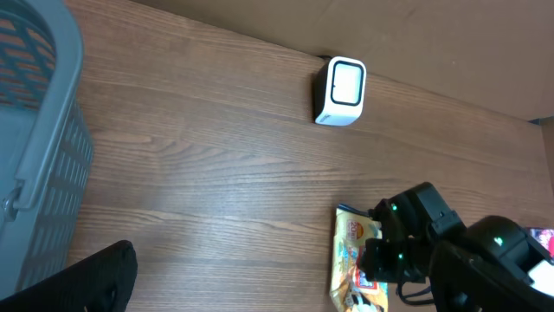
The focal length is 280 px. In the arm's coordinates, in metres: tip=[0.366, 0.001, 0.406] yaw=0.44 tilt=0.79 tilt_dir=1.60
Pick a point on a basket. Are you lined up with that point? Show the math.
Basket: pixel (45, 134)
Going straight down, the gripper lands at: (184, 233)
Gap right in the picture: about -0.119 m
Gap up in the picture: about 0.071 m
Picture right, in the arm's axes = (cos(yaw), sin(yaw)) = (cos(0.44), sin(0.44)) = (0.905, 0.426)
Picture up, in the arm's axes = (-sin(yaw), cos(yaw)) = (-0.426, 0.905)
Move = gap right * picture right + gap up * picture up = -0.119 * (0.905, 0.426) + 0.071 * (-0.426, 0.905) = (-0.138, 0.014) m
New position = tip + move = (0.366, 0.001) + (-0.138, 0.014) = (0.228, 0.015) m
Length of the move = sqrt((-0.138)^2 + 0.014^2) = 0.139 m
Lined up (within 0.02 m)? 0.139 >= 0.02, so no
